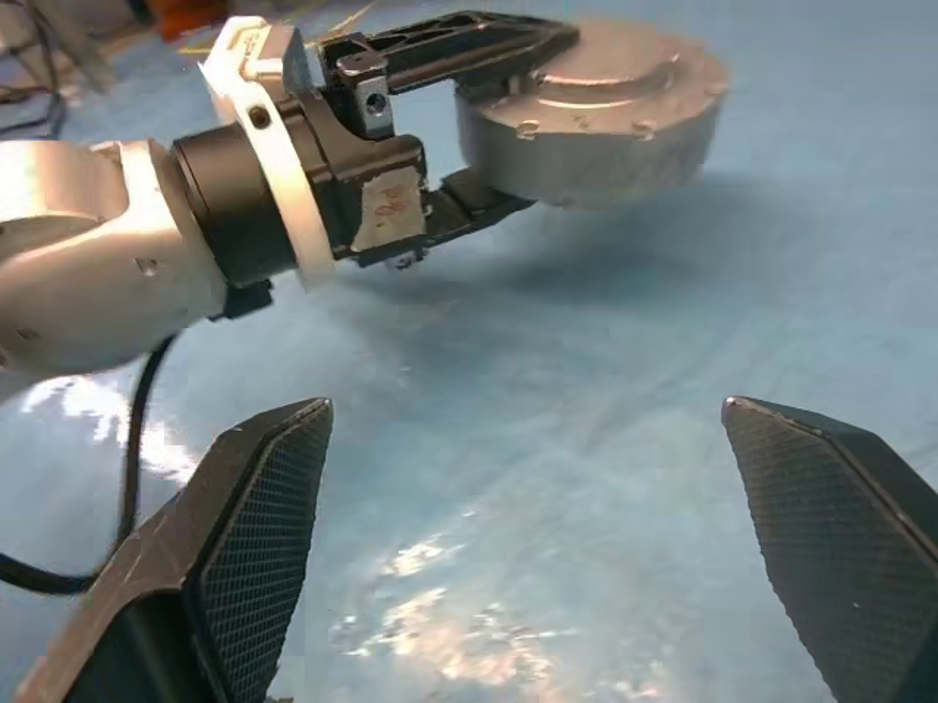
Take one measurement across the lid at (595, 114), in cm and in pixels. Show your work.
True size ≈ 7.9 cm
Edges: (458, 114), (717, 114)
Size in pixels = 717 - 458 = 259 px
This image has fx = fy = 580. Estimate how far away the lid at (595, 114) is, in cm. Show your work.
Distance from the camera = focal length × true size / size in pixels = 580 × 7.9 / 259 = 17.7 cm
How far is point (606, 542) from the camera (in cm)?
16.5
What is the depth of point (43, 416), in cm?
27.8
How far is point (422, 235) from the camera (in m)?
0.188
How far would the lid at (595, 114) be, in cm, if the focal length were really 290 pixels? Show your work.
Distance from the camera = focal length × true size / size in pixels = 290 × 7.9 / 259 = 8.8 cm
